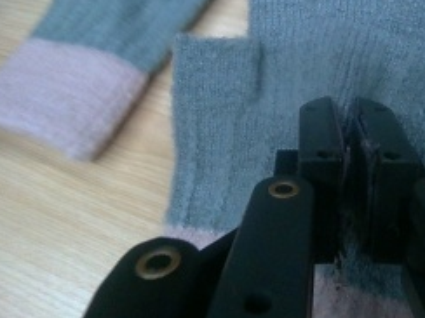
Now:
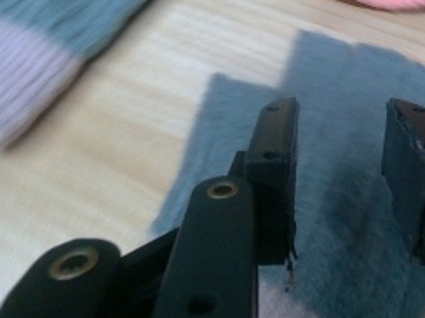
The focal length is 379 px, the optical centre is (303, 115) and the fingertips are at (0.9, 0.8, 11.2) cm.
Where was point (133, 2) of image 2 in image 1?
[185, 19]
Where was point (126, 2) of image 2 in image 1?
[180, 20]
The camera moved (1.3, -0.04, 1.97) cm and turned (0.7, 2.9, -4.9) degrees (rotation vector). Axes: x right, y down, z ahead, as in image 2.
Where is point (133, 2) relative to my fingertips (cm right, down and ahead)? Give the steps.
In image 1: (185, 19)
Lens distortion: small
Without the rotation = (185, 19) rotated by (-0.7, -2.9, 4.9) degrees = (173, 12)
Disparity in x = 173 - 133 = 40 px
Pixels from centre = 173 - 303 = -130 px
Depth = (focal length * move right - pixels from centre * move ahead) / disparity = (379 * 1.3 - (-130) * 1.97) / 40 = (492.7 - (-256.1)) / 40 = 748.8 / 40 = 18.7 cm
Right of the camera = (x - centre x) * depth / focal length = (133 - 303) * 18.7 / 379 = -8.4 cm
Down from the camera = (y - centre y) * depth / focal length = (2 - 115) * 18.7 / 379 = -5.6 cm
From the fingertips = (right, down, depth) - fingertips = (-8.4, -5.6, 18.7) - (0.9, 0.8, 11.2) = (-9.3, -6.4, 7.5) cm
Between the fingers? no
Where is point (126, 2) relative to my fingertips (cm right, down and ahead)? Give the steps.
In image 1: (180, 20)
Lens distortion: small
Without the rotation = (180, 20) rotated by (-0.7, -2.9, 4.9) degrees = (167, 12)
Disparity in x = 167 - 126 = 41 px
Pixels from centre = 167 - 303 = -136 px
Depth = (focal length * move right - pixels from centre * move ahead) / disparity = (379 * 1.3 - (-136) * 1.97) / 41 = (492.7 - (-267.92)) / 41 = 760.62 / 41 = 18.6 cm
Right of the camera = (x - centre x) * depth / focal length = (126 - 303) * 18.6 / 379 = -8.7 cm
Down from the camera = (y - centre y) * depth / focal length = (2 - 115) * 18.6 / 379 = -5.5 cm
From the fingertips = (right, down, depth) - fingertips = (-8.7, -5.5, 18.6) - (0.9, 0.8, 11.2) = (-9.6, -6.3, 7.4) cm
Between the fingers? no
